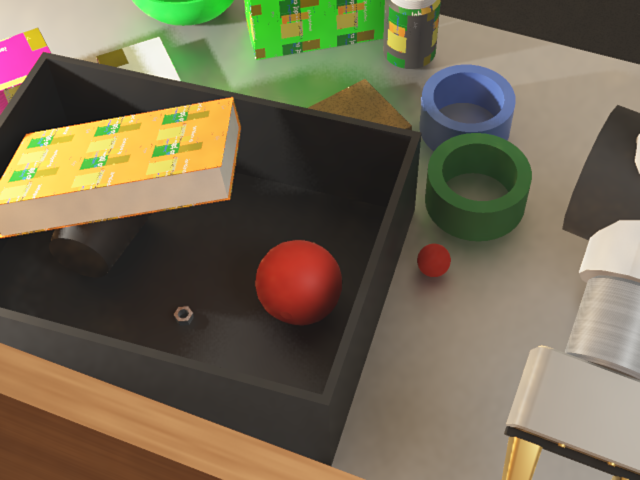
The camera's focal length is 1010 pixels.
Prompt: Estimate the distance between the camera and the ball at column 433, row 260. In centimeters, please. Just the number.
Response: 98.5

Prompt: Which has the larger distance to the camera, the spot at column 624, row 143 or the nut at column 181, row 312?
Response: nut at column 181, row 312

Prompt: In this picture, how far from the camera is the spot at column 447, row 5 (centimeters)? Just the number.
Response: 217.1

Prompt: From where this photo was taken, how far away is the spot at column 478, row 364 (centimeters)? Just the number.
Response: 95.1

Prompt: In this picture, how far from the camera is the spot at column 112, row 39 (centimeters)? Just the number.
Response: 122.4

